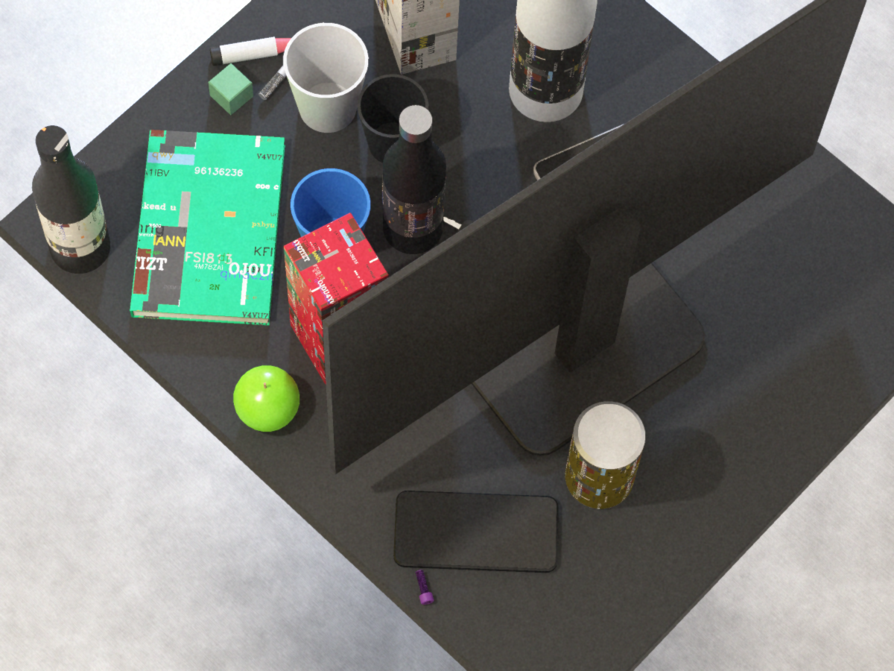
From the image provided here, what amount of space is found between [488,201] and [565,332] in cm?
20.6

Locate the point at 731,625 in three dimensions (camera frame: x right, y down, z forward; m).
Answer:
(0.369, 0.376, 3.292)

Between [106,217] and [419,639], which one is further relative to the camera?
[419,639]

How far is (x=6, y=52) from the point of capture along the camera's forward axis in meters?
3.588

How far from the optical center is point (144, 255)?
248.5 centimetres

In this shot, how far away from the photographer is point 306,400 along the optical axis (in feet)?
8.036

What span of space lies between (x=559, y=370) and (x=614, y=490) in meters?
0.152

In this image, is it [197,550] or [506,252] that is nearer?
[506,252]

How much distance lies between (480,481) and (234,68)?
493mm

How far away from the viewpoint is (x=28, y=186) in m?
3.509

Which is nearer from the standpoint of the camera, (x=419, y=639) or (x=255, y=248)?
(x=255, y=248)

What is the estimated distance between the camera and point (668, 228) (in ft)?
7.787

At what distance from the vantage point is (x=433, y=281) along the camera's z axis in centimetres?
208.2

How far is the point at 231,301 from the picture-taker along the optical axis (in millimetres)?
2468

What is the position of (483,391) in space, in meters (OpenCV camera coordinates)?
(0.036, 0.054, 2.447)

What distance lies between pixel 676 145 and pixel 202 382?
54.9 centimetres

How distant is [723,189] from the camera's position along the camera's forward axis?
2.383m

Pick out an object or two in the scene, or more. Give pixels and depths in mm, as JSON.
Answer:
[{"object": "box", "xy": [327, 279], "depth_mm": 2294}, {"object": "marker", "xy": [247, 50], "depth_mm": 2574}]
